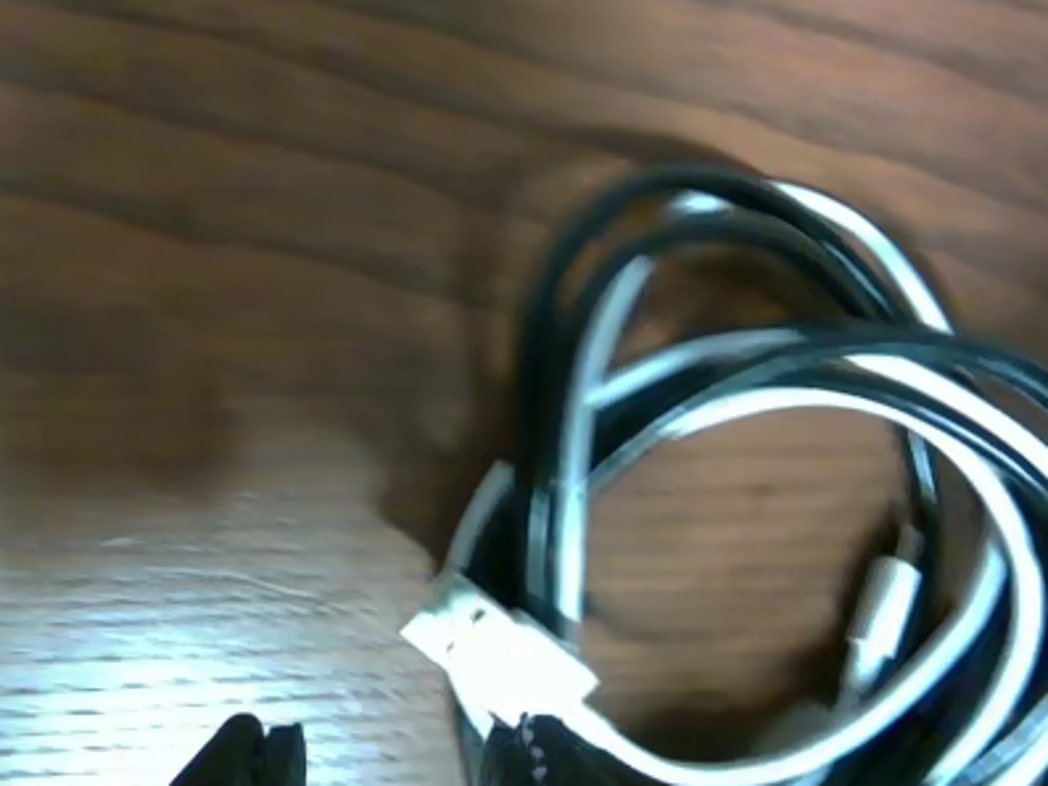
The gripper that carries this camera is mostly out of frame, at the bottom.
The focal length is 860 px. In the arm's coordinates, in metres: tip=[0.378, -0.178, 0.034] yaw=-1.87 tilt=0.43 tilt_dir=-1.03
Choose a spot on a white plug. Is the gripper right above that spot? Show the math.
White plug: pixel (497, 660)
Where the gripper would land: (313, 638)
Gap right in the image: about 0.021 m
Gap up in the image: about 0.003 m
Image right, in the arm's axes = (cos(yaw), sin(yaw)) = (cos(-1.87), sin(-1.87)) = (-0.295, -0.956)
Image up, in the arm's axes = (-sin(yaw), cos(yaw)) = (0.956, -0.295)
Move = gap right * image right + gap up * image up = 0.021 * (-0.295, -0.956) + 0.003 * (0.956, -0.295) = (-0.003, -0.021) m
Goal = tip + move = (0.378, -0.178) + (-0.003, -0.021) = (0.375, -0.199) m
Length of the move = sqrt((-0.003)^2 + (-0.021)^2) = 0.021 m
Lined up (within 0.02 m)? 0.021 >= 0.02, so no
